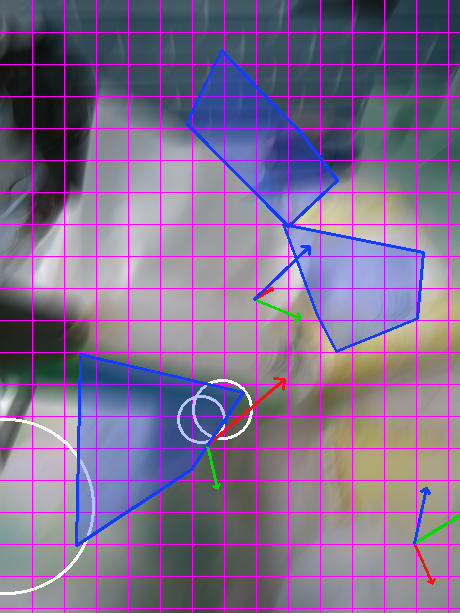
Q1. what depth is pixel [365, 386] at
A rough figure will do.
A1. 20 cm

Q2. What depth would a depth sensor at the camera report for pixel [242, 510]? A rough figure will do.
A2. 15 cm

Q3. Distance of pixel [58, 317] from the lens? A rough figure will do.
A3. 8 cm

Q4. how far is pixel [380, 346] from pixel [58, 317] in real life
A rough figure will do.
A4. 17 cm

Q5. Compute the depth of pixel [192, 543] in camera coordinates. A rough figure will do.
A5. 14 cm

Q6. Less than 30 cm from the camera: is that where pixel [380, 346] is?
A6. yes

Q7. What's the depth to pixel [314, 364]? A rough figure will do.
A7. 17 cm

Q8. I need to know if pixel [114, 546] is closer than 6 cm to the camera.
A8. no

